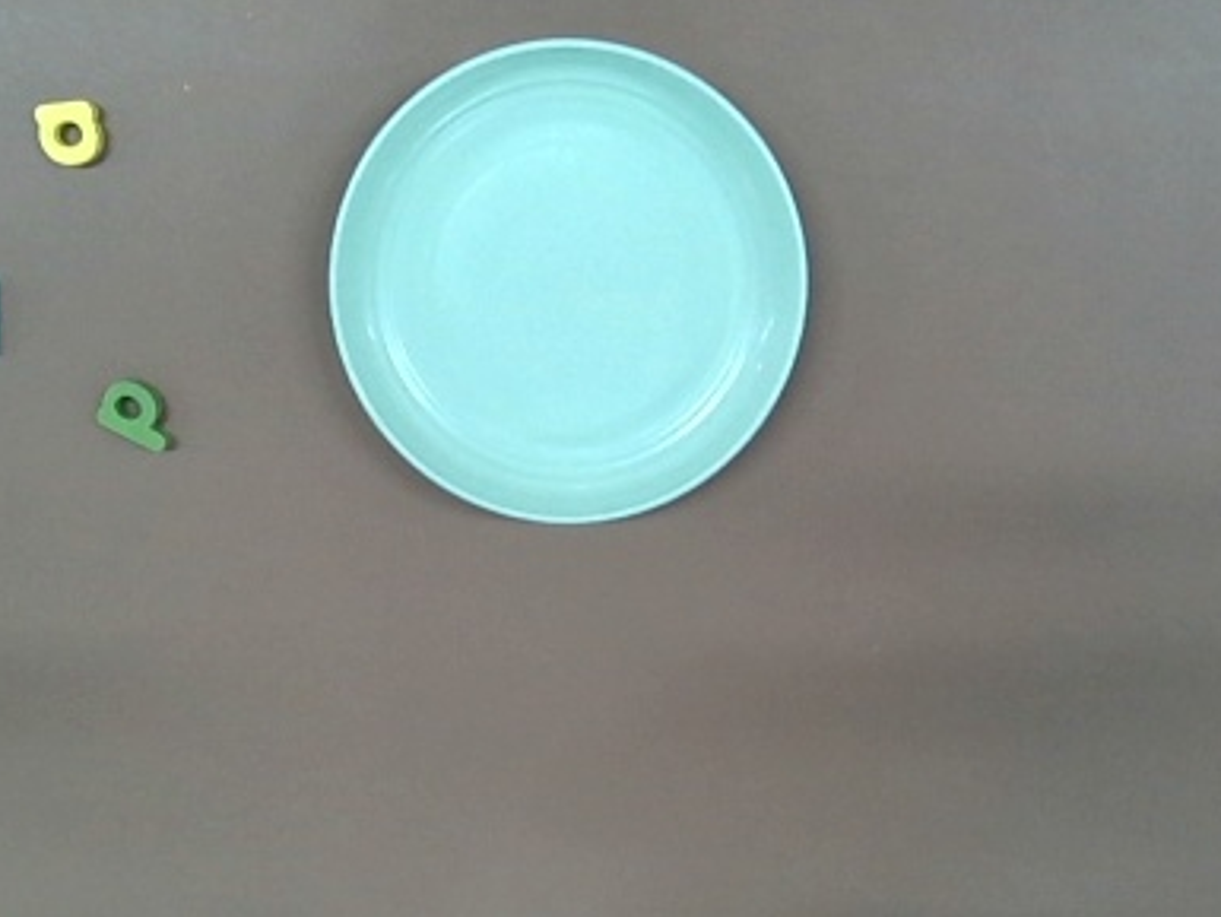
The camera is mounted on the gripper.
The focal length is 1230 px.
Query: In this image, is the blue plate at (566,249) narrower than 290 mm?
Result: yes
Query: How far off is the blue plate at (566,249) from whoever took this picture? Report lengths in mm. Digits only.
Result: 526
